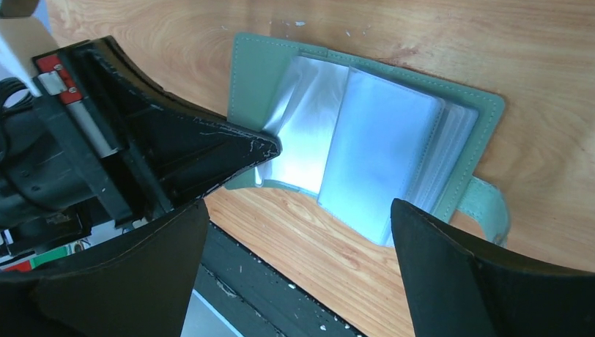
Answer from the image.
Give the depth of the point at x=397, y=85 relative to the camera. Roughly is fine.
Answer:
16 centimetres
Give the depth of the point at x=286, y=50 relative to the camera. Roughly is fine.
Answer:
20 centimetres
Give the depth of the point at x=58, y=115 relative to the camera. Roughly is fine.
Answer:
14 centimetres
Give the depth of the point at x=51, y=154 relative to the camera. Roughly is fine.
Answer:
15 centimetres
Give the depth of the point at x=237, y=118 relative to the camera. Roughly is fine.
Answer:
21 centimetres
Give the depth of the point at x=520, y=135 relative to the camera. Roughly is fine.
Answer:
15 centimetres
